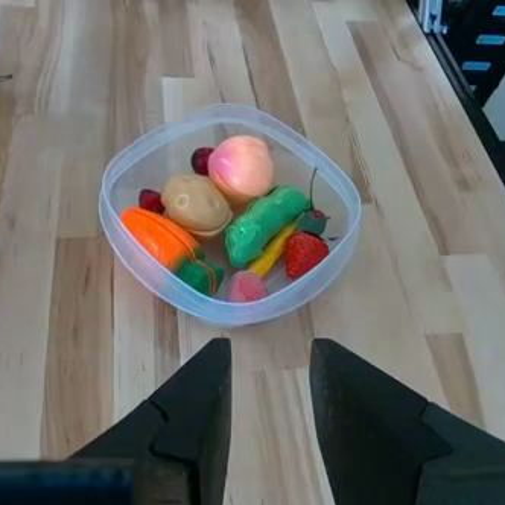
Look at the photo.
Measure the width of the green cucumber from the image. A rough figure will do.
28 millimetres
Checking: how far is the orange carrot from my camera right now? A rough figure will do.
338 millimetres
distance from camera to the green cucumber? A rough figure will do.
350 millimetres
